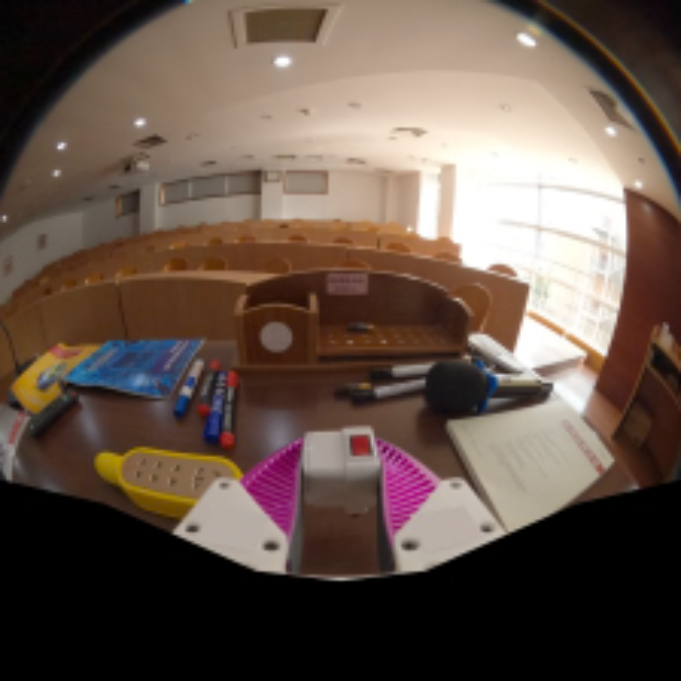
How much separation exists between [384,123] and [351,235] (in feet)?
5.47

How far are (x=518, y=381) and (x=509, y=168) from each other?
493.7 centimetres

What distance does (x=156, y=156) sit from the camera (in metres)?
2.64

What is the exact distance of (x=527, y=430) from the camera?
283 millimetres

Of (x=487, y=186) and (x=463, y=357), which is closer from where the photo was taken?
(x=463, y=357)

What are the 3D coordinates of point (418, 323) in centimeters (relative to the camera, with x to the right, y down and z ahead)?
(16.0, -3.3, 53.8)

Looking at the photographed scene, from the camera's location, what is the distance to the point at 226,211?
610.7cm

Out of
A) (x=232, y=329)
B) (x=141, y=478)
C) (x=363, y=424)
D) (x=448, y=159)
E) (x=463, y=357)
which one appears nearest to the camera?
(x=141, y=478)

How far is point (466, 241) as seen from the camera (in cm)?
508.0

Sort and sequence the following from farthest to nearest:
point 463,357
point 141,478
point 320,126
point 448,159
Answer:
point 448,159 → point 320,126 → point 463,357 → point 141,478

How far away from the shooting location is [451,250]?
3417mm

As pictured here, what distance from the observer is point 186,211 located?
5789mm

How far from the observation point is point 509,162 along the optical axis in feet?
9.28

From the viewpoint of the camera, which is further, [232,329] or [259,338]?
[232,329]

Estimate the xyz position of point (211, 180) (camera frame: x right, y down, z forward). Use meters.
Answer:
(-3.520, -4.304, 5.616)

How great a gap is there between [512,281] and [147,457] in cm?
244.2

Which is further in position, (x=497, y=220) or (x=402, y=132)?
(x=497, y=220)

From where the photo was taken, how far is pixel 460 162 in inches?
150.06

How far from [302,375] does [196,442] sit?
19.8 centimetres

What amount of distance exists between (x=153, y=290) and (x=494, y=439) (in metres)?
2.57

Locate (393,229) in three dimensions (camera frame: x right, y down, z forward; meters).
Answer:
(0.969, -2.021, 4.543)

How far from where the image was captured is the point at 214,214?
6054 millimetres

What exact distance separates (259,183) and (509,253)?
6242mm
